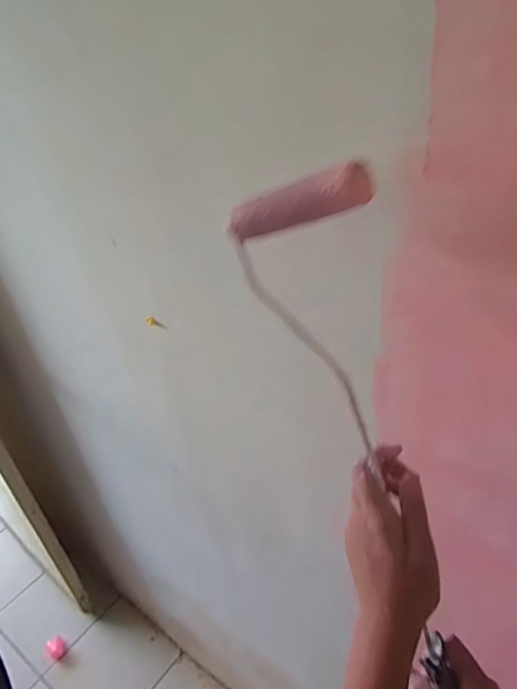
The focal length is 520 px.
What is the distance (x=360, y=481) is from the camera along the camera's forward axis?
0.410 m

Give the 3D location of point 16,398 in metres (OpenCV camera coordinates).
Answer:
(-0.625, 0.138, 1.374)

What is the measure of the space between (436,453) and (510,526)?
0.093 m

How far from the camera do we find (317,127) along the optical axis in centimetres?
63.2

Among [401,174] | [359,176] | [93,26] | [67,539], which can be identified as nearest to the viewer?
[359,176]

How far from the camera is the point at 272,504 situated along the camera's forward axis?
0.769 metres

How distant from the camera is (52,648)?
172.6cm

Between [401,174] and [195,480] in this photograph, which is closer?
[401,174]

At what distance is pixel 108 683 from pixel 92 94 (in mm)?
1670

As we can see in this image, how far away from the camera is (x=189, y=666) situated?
63.57 inches

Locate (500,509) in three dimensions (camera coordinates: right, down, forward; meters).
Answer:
(0.221, 0.150, 0.463)

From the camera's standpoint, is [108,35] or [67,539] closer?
[108,35]

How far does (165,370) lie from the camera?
2.406 ft

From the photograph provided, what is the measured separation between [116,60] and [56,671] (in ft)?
5.777

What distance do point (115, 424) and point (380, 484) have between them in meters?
0.672

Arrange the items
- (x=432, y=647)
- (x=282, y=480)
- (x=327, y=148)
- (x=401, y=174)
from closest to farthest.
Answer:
(x=401, y=174), (x=432, y=647), (x=327, y=148), (x=282, y=480)

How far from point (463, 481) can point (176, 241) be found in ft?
1.390

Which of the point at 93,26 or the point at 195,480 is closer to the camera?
the point at 93,26

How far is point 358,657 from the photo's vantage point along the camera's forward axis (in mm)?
394

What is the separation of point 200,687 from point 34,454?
0.852m

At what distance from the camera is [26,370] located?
4.508 ft

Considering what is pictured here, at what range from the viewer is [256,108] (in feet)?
2.025

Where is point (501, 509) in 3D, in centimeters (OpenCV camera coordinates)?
(22.1, 14.9, 46.3)
